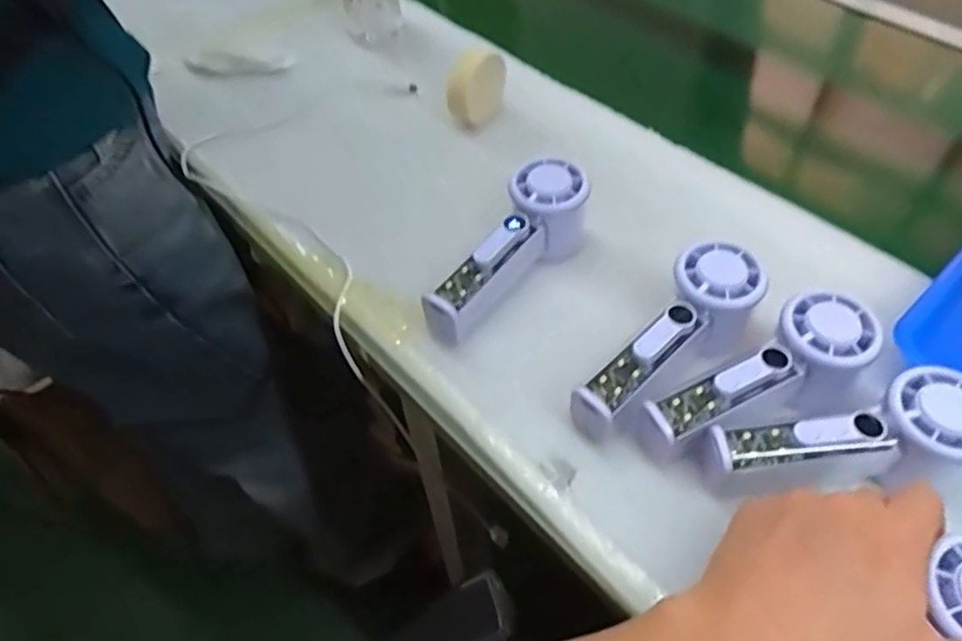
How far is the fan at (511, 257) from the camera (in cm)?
45.9
